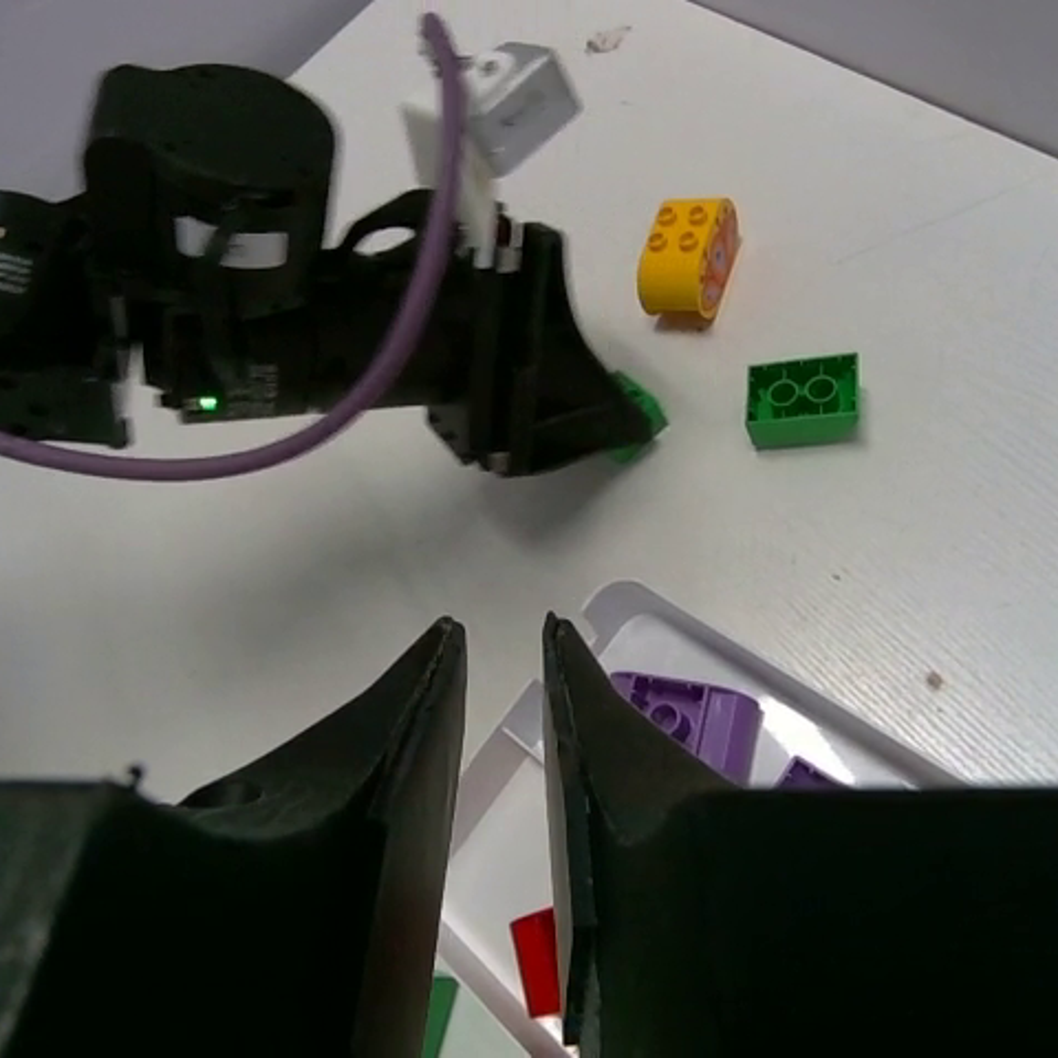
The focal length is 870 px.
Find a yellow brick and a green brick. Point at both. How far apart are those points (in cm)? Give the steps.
Yellow brick: pixel (695, 236), depth ~ 41.0 cm
Green brick: pixel (801, 402), depth ~ 38.1 cm
Gap in the image plane ~ 9.3 cm
Depth gap = 41.0 - 38.1 = 2.9 cm
Straight-line distance = sqrt(gap in the image plane**2 + depth gap**2) = sqrt(9.3**2 + 2.9**2) = 9.7 cm
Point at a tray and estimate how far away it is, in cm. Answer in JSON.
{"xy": [499, 876], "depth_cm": 35.4}
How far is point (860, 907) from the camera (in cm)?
3.2
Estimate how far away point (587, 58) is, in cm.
57.3
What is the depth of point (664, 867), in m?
0.03
